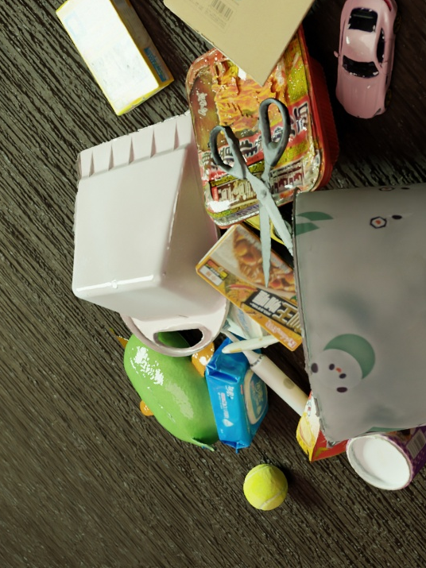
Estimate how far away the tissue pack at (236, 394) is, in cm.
98.2
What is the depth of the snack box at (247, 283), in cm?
84.5
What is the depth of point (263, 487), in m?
1.050
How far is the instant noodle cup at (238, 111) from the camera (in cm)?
73.9
